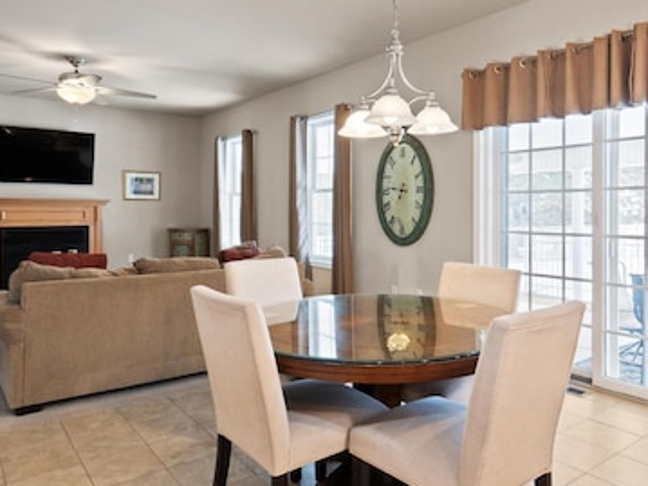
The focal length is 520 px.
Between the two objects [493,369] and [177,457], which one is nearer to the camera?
[493,369]

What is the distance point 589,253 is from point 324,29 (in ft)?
8.69

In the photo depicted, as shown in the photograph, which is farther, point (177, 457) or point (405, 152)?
point (405, 152)

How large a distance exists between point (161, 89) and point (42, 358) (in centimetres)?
413

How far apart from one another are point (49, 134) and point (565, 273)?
21.6 ft

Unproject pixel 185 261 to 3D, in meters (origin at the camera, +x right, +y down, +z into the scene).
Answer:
(-0.97, 0.12, 3.68)

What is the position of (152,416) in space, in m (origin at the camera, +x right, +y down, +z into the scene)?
(-0.99, 0.99, 3.11)

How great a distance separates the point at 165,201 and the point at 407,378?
717 centimetres

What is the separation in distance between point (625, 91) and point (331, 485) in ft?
9.00

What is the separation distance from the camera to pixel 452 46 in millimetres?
4176

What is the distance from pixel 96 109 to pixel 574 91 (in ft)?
21.4

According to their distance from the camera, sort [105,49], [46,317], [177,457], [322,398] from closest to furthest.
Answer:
[322,398] < [177,457] < [46,317] < [105,49]

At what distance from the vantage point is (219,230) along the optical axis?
7.75 meters

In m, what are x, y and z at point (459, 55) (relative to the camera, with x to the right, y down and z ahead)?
(1.10, -1.53, 4.13)

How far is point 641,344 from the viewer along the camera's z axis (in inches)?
127

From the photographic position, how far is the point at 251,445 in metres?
1.81

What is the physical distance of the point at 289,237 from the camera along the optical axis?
19.5ft

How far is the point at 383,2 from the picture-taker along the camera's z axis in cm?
362

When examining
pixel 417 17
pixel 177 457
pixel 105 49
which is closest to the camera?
pixel 177 457

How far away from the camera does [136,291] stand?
11.1 ft

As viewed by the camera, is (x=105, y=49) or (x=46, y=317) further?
(x=105, y=49)

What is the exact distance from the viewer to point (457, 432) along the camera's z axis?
68.3 inches

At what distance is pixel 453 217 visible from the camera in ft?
13.8
